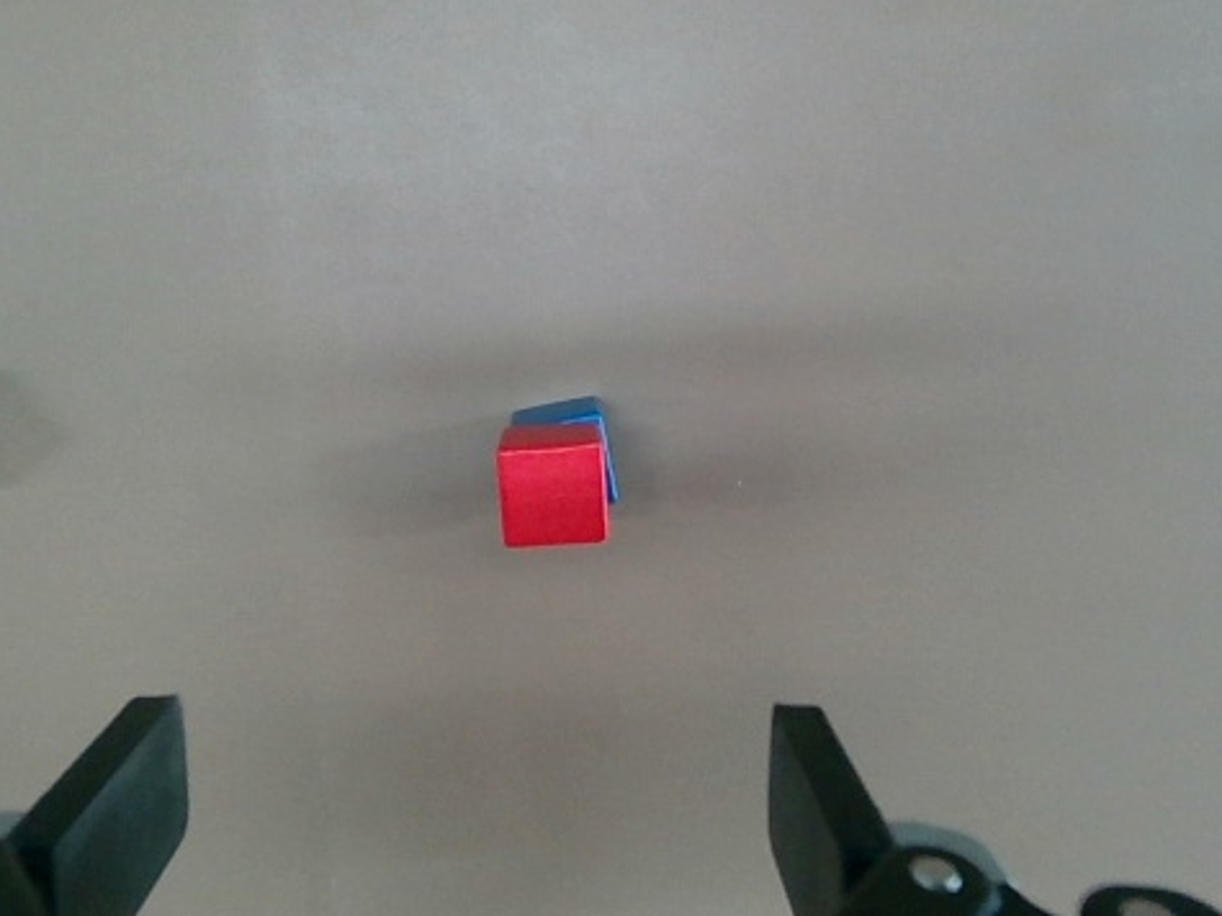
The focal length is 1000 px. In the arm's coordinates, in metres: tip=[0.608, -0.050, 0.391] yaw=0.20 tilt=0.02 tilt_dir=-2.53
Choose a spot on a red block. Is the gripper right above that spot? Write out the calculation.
Red block: at (554, 487)
Spot straight below the gripper: (536, 382)
Gap right in the image ≈ 0.010 m
Gap up in the image ≈ -0.036 m
Image right, in the arm's axes = (cos(yaw), sin(yaw)) = (cos(0.20), sin(0.20)) = (0.980, 0.199)
Image up, in the arm's axes = (-sin(yaw), cos(yaw)) = (-0.199, 0.980)
Move = gap right × image right + gap up × image up = 0.010 × (0.980, 0.199) + (-0.036) × (-0.199, 0.980) = (0.017, -0.033) m
Goal = tip + move = (0.608, -0.050) + (0.017, -0.033) = (0.625, -0.083) m
Distance to move = √(0.017² + (-0.033)²) = 0.037 m
Lined up (within 0.02 m)? 0.037 ≥ 0.02, so no
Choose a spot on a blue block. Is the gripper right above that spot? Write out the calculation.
Blue block: at (582, 410)
Spot straight below the gripper: (536, 382)
Gap right in the image ≈ 0.024 m
Gap up in the image ≈ -0.011 m
Image right, in the arm's axes = (cos(yaw), sin(yaw)) = (cos(0.20), sin(0.20)) = (0.980, 0.199)
Image up, in the arm's axes = (-sin(yaw), cos(yaw)) = (-0.199, 0.980)
Move = gap right × image right + gap up × image up = 0.024 × (0.980, 0.199) + (-0.011) × (-0.199, 0.980) = (0.026, -0.006) m
Goal = tip + move = (0.608, -0.050) + (0.026, -0.006) = (0.634, -0.056) m
Distance to move = √(0.026² + (-0.006)²) = 0.027 m
Lined up (within 0.02 m)? 0.027 ≥ 0.02, so no
